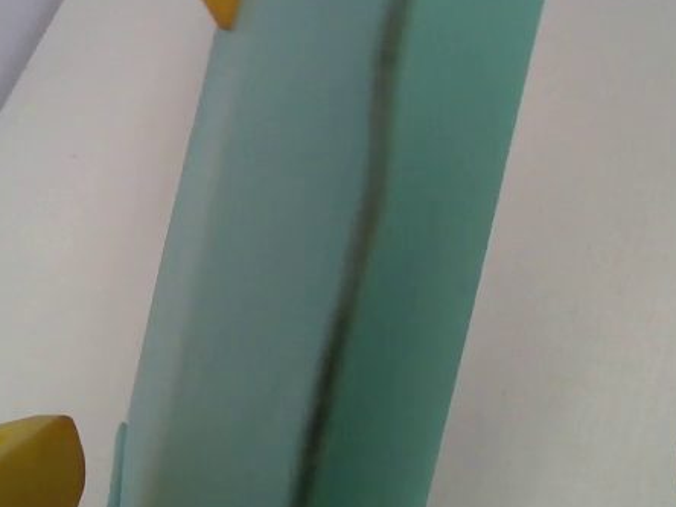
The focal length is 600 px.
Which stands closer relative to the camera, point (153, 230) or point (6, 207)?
point (153, 230)

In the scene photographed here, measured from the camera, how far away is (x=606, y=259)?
228 mm

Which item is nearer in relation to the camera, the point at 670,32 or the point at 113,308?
the point at 670,32

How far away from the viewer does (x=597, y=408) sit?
213 millimetres

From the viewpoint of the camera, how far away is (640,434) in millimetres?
205

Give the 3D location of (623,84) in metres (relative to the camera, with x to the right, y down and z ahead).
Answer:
(0.123, -0.073, 0.246)

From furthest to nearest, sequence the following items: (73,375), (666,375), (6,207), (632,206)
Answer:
(6,207), (73,375), (632,206), (666,375)

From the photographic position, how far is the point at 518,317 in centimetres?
23.6

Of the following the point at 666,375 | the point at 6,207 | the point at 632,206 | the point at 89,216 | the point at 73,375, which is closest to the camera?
the point at 666,375

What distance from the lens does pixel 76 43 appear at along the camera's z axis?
435 mm

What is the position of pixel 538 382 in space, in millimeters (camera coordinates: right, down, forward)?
(76, 49, 225)

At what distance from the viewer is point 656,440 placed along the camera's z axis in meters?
0.20

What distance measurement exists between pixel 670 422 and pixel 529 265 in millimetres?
76

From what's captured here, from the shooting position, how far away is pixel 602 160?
24.0cm

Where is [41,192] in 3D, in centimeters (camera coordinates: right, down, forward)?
(-19.1, -4.0, 39.5)

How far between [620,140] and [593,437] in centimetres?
11.9

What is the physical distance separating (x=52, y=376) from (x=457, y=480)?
23.0cm

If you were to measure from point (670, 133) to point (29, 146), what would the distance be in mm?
394

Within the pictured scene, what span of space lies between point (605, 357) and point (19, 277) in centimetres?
33.6

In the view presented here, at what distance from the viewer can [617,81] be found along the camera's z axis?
0.25 meters

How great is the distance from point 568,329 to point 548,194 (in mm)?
58

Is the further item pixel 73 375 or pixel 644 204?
pixel 73 375

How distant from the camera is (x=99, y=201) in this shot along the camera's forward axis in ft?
1.21
